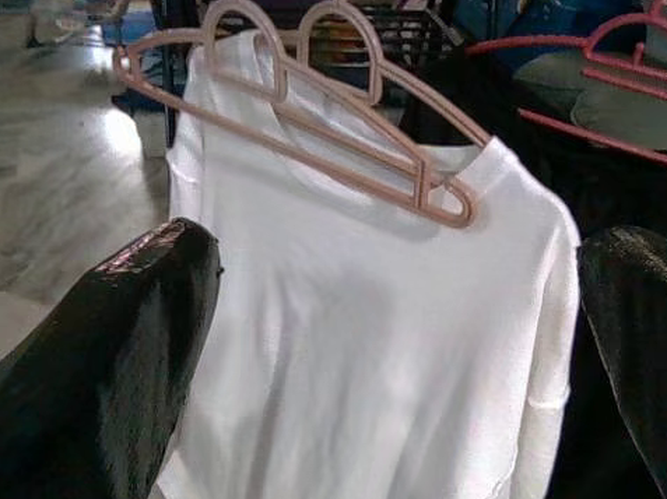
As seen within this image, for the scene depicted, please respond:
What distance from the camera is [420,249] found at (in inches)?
15.62

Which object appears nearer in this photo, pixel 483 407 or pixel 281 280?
pixel 483 407

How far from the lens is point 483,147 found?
1.112 feet

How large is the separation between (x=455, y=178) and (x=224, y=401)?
0.448 m

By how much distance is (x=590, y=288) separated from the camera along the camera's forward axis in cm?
10.1

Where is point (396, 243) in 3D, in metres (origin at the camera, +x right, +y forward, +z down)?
(0.045, 0.409, -0.004)

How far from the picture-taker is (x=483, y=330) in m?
0.392

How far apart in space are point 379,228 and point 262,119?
13.7 centimetres

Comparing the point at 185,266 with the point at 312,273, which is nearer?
the point at 185,266

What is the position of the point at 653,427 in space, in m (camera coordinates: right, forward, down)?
(0.048, 0.084, 0.026)

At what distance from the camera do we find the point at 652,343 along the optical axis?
8.2cm

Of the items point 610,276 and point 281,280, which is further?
point 281,280

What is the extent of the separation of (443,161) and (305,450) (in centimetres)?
34.3

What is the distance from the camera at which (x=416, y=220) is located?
387mm

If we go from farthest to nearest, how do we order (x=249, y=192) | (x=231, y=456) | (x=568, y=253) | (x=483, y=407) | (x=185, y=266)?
(x=231, y=456), (x=249, y=192), (x=483, y=407), (x=568, y=253), (x=185, y=266)

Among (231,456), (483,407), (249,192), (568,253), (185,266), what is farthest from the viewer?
(231,456)

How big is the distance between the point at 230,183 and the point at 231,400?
27.6cm

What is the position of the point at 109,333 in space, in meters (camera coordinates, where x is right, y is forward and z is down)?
(-0.027, 0.069, 0.010)

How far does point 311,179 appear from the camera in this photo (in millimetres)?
445

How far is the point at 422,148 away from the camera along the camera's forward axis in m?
0.368

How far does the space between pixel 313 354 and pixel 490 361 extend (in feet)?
0.579

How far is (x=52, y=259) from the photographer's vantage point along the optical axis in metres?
1.253

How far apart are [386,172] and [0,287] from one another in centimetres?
107.3
